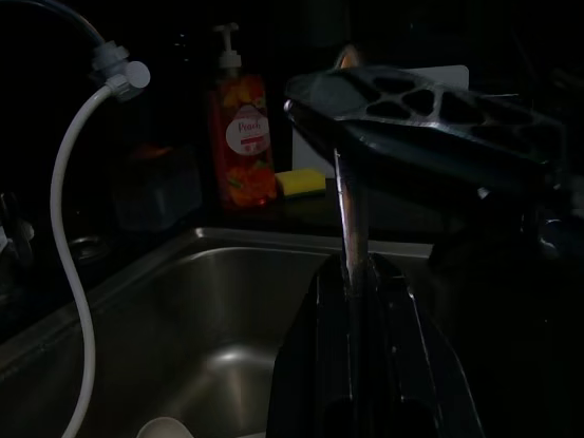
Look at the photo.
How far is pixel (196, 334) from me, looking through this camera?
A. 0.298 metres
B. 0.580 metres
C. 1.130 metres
B
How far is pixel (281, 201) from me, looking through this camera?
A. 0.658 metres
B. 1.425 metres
A
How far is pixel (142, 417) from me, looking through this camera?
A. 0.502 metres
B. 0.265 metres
A
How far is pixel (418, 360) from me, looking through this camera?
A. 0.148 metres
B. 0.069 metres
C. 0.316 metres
B
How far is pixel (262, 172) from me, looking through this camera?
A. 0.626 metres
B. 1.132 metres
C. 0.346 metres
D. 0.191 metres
A
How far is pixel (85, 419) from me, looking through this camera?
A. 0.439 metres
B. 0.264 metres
A
